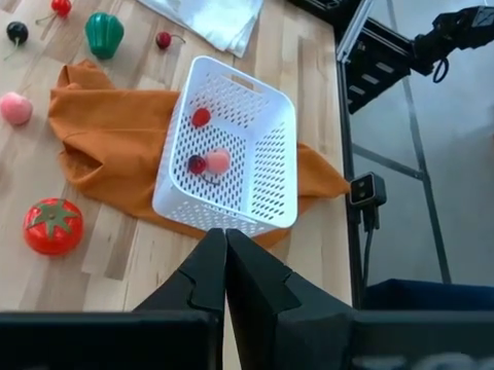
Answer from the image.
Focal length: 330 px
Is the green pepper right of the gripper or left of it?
left

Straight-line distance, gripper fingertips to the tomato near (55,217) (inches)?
9.6

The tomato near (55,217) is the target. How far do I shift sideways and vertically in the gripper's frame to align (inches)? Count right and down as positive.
(-5.7, 2.9)

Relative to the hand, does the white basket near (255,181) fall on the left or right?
right

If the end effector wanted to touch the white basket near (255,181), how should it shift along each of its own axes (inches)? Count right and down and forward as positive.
(2.5, 3.5, 13.0)

